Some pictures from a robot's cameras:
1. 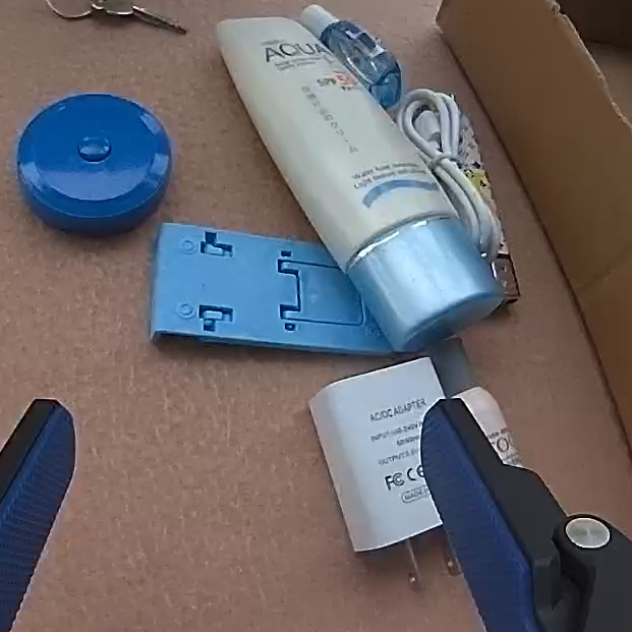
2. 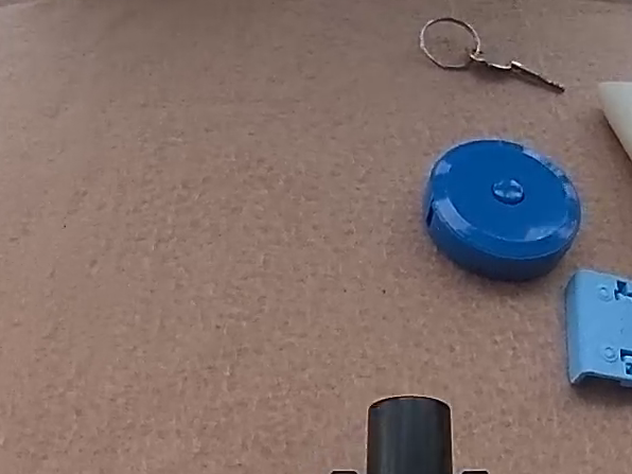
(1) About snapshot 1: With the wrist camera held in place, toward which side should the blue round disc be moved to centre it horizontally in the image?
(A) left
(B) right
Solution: B
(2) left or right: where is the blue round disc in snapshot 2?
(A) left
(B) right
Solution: B
